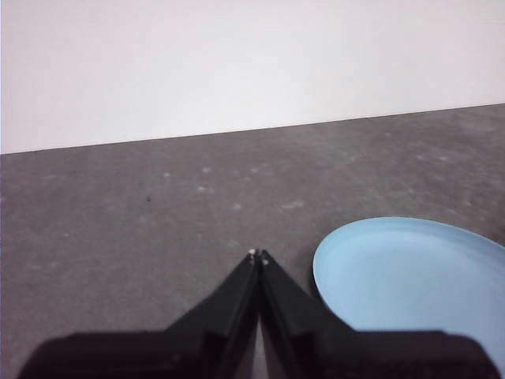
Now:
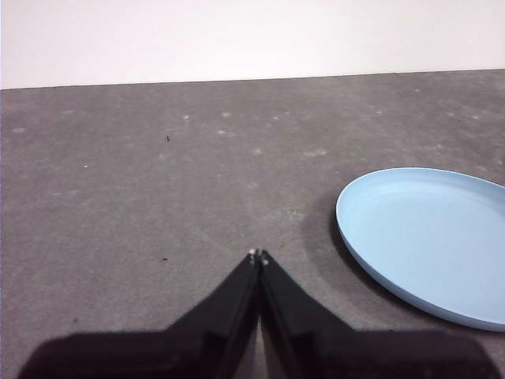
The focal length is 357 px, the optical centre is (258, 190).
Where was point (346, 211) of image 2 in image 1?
[324, 264]
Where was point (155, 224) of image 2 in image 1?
[135, 294]
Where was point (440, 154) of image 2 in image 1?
[412, 199]
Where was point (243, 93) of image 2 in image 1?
[222, 146]
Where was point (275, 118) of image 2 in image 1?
[254, 170]
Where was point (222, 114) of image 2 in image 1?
[203, 170]
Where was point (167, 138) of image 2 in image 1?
[148, 199]
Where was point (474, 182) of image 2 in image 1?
[444, 229]
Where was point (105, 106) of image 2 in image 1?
[86, 168]
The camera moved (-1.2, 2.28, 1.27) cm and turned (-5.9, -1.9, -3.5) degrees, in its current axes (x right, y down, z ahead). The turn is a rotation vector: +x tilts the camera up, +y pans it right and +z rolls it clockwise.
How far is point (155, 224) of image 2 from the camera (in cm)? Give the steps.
Match in image 1: (135, 294)
Lens distortion: small
Without the rotation = (135, 294) rotated by (5.9, 1.9, 3.5) degrees = (146, 247)
Shift in y = 247 − 224 = 23 px
Pixels from centre = 247 − 190 = 57 px
Depth = (focal length × move down − pixels from centre × move ahead) / shift = (357 × 2.28 − 57 × 1.27) / 23 = (813.96 − 72.39) / 23 = 741.57 / 23 = 32.2 cm
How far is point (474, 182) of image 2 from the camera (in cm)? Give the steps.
Match in image 1: (444, 229)
Lens distortion: small
Without the rotation = (444, 229) rotated by (5.9, 1.9, 3.5) degrees = (456, 204)
Shift in y = 204 − 182 = 22 px
Pixels from centre = 204 − 190 = 14 px
Depth = (focal length × move down − pixels from centre × move ahead) / shift = (357 × 2.28 − 14 × 1.27) / 22 = (813.96 − 17.78) / 22 = 796.18 / 22 = 36.2 cm
